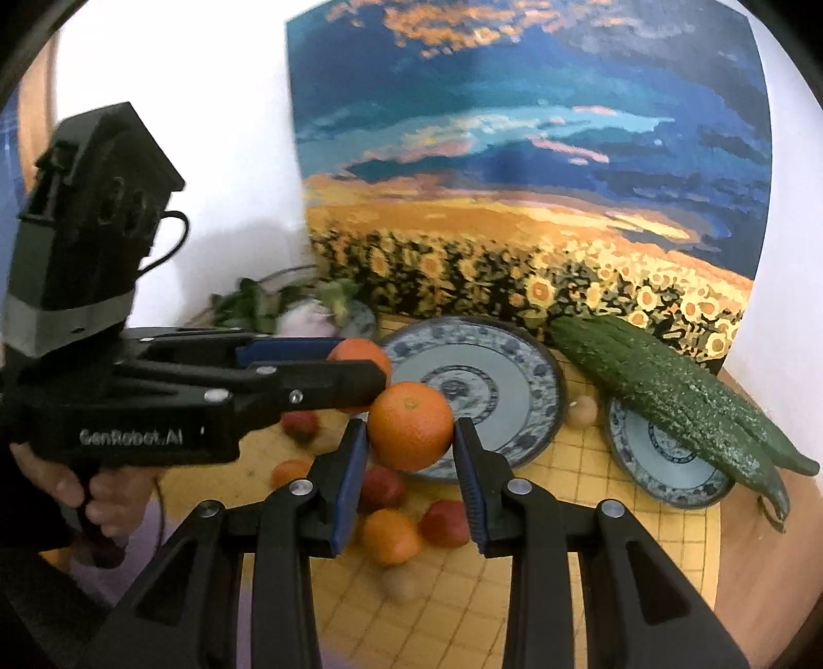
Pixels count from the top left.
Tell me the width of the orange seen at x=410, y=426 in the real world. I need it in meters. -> 0.032 m
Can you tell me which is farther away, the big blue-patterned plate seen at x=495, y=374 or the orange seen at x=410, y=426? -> the big blue-patterned plate
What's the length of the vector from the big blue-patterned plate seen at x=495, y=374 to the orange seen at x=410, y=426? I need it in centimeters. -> 17.4 cm
